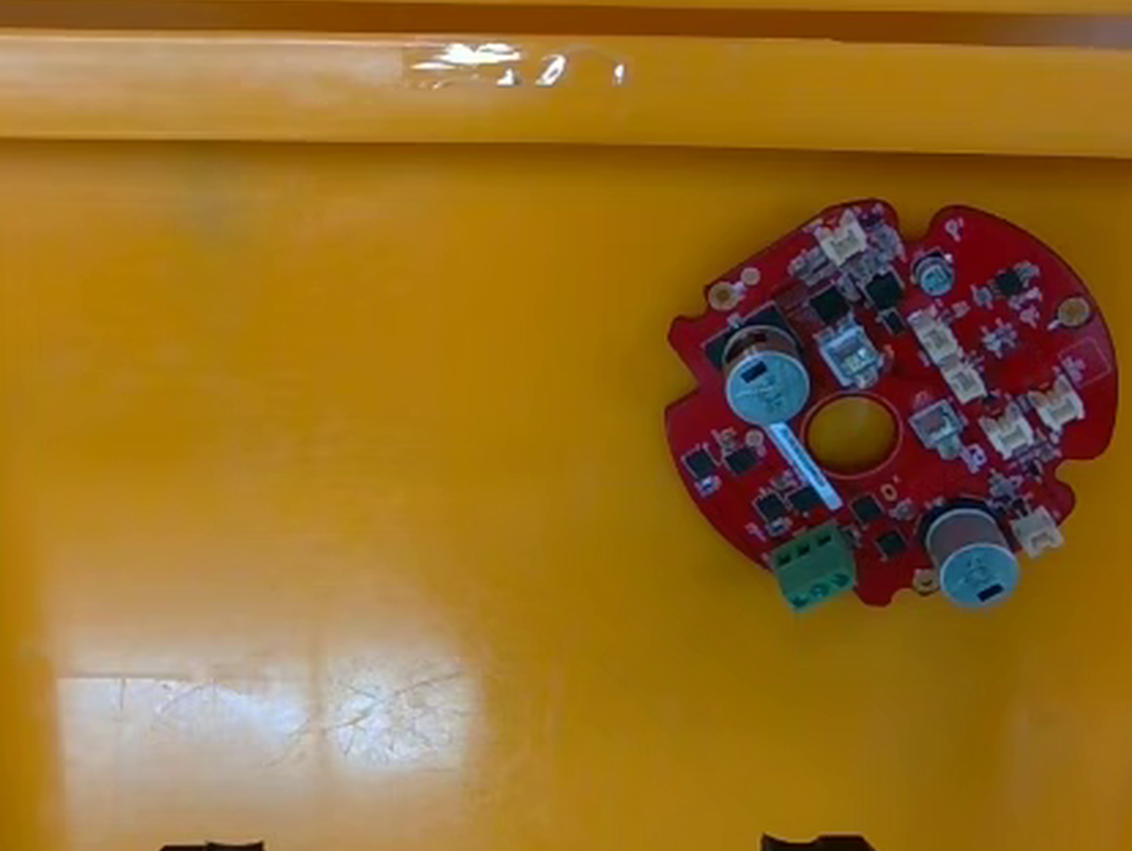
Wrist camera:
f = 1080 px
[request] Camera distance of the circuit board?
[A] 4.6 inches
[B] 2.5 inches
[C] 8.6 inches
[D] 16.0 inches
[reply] [C] 8.6 inches
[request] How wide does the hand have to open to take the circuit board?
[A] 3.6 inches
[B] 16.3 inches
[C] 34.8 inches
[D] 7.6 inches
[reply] [A] 3.6 inches
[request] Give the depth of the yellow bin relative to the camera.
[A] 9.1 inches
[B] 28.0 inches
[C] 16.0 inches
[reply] [A] 9.1 inches
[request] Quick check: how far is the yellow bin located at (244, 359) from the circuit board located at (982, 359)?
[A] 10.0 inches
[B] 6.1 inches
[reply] [B] 6.1 inches
